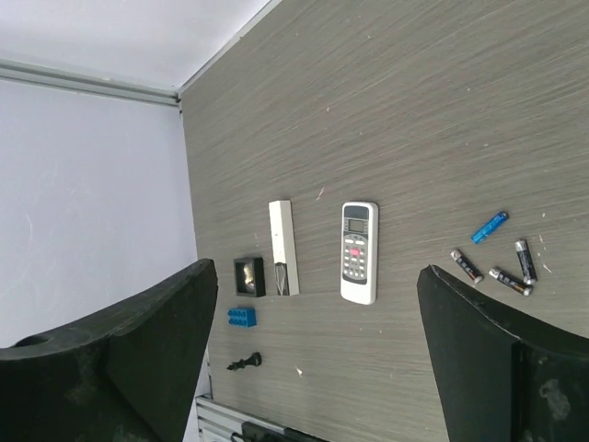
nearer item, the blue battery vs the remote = the blue battery
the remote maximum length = 13.5cm
